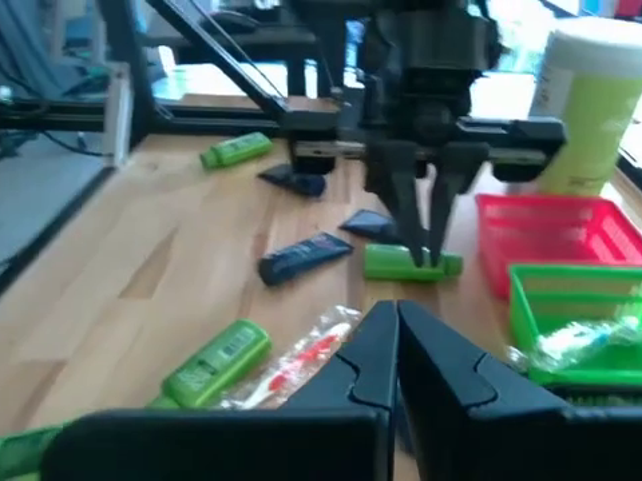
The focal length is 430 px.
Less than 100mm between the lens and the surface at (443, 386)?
Yes.
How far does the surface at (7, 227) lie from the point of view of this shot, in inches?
Looks like 71.3in.
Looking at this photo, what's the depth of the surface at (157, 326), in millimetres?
About 381mm.
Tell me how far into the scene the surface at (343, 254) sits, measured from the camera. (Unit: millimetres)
452mm from the camera.
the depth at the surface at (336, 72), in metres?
It's about 0.933m away.
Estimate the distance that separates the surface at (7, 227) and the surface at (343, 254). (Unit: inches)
72.6in or so.
